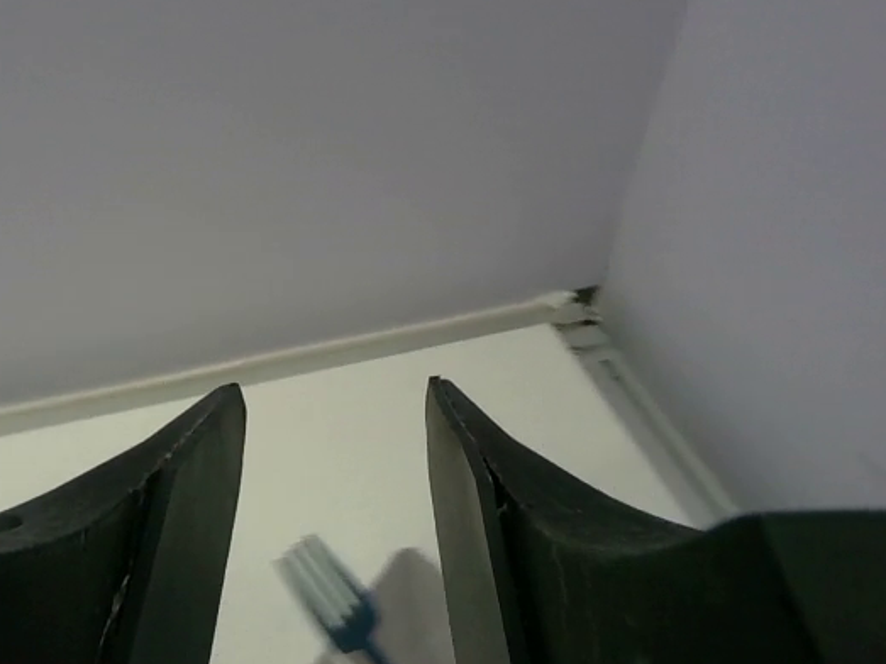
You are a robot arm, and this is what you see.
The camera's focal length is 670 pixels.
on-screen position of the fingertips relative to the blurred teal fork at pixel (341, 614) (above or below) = above
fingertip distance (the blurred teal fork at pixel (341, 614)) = 14.1 cm
